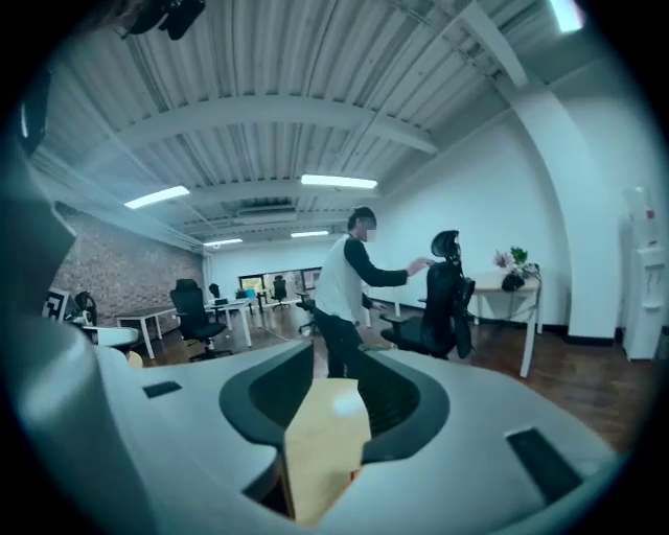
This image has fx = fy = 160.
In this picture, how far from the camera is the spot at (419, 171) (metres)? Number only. 2.38
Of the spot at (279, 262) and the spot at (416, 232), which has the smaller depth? spot at (416, 232)
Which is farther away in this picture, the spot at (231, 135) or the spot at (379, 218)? spot at (379, 218)
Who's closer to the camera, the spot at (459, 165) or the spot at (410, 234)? spot at (459, 165)
